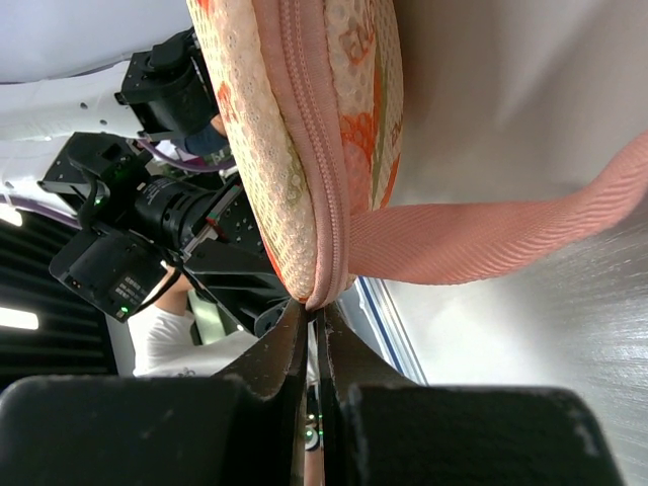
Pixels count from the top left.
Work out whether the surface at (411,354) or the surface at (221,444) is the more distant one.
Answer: I'd go with the surface at (411,354).
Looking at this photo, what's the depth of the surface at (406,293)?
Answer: About 0.252 m.
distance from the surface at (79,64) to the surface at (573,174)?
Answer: ~0.861 m
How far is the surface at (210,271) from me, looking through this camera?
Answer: Estimated at 0.230 m.
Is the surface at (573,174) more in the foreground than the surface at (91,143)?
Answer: yes
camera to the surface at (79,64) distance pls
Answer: The depth is 0.710 m.
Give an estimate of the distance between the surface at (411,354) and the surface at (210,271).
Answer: Looks like 0.165 m.
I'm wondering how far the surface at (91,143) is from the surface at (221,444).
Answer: Looks like 0.359 m.
